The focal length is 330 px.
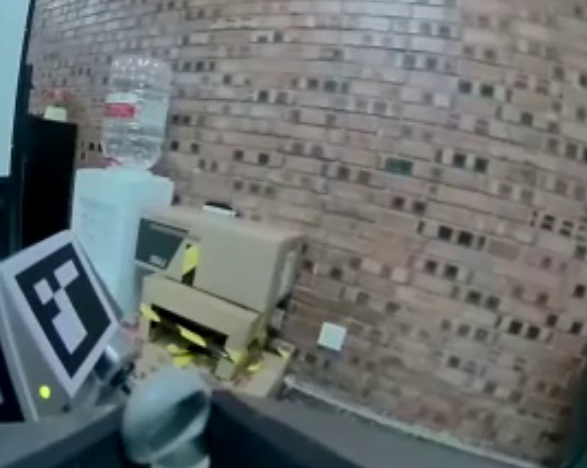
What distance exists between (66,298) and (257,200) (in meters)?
1.185

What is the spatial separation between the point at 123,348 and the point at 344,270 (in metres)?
1.132

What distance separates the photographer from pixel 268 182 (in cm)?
127.8

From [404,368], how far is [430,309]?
243 mm

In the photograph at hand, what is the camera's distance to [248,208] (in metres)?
1.312

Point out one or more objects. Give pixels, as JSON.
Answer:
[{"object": "rounded knob", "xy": [171, 423]}]

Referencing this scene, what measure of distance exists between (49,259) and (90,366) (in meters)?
0.055

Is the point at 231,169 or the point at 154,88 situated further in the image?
the point at 231,169

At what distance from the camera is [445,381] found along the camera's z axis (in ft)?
3.956

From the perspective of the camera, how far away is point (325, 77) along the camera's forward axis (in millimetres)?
1174

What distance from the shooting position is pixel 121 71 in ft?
3.368

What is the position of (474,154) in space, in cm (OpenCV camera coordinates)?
(60.8, -25.3, 109.8)

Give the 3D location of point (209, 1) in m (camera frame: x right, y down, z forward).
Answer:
(-0.298, -1.014, 1.220)

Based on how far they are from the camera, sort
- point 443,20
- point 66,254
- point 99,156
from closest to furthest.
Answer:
1. point 66,254
2. point 443,20
3. point 99,156

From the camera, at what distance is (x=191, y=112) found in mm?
1315

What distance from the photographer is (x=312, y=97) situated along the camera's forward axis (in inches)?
47.07

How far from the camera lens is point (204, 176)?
1.336 m
